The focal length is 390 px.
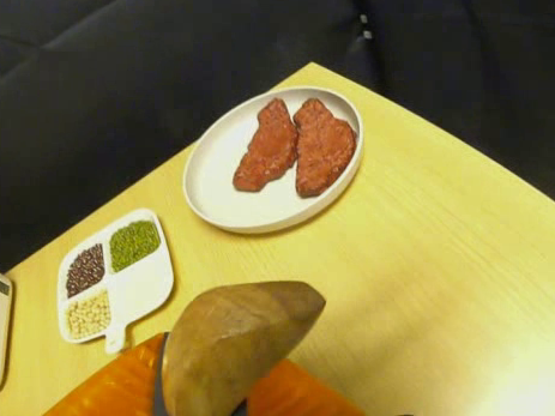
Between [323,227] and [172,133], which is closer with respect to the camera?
[323,227]

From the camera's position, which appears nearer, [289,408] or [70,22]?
[289,408]

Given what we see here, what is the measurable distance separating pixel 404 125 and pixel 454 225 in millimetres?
141

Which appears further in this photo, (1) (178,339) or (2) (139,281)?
(2) (139,281)

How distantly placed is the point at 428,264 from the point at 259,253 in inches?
6.00

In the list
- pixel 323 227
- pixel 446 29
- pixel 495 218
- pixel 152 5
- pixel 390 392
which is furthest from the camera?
pixel 446 29

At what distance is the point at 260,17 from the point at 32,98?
42.2 cm

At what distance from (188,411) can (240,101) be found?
0.65 metres

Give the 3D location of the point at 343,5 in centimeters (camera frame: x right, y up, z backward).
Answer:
(15.8, 46.0, -68.7)

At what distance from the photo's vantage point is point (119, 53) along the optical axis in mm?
512

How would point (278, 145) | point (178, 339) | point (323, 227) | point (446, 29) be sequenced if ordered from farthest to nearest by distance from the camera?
1. point (446, 29)
2. point (278, 145)
3. point (323, 227)
4. point (178, 339)

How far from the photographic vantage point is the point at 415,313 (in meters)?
0.26

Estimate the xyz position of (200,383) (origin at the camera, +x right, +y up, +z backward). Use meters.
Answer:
(-0.016, -0.049, -0.084)

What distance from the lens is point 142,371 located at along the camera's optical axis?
0.358 ft

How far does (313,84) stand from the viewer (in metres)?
0.49

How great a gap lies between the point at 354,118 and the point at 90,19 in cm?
41.8

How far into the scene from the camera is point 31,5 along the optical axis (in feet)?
1.30

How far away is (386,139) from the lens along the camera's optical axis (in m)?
0.37

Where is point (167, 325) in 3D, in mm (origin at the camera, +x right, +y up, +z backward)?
(-97, -127, -337)

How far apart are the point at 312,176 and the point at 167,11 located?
1.331 ft

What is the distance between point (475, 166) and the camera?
313 mm

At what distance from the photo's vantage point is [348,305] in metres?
0.29

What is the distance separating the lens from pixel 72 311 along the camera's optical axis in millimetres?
375
